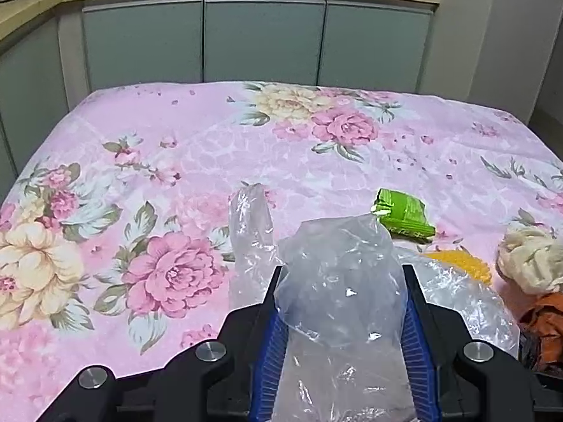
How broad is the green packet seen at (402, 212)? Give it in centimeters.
4.6 centimeters
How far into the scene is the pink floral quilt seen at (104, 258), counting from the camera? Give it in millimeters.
253 millimeters
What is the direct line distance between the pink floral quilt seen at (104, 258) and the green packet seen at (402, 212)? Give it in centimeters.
23.8 centimeters
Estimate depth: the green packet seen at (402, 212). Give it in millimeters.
316 millimeters
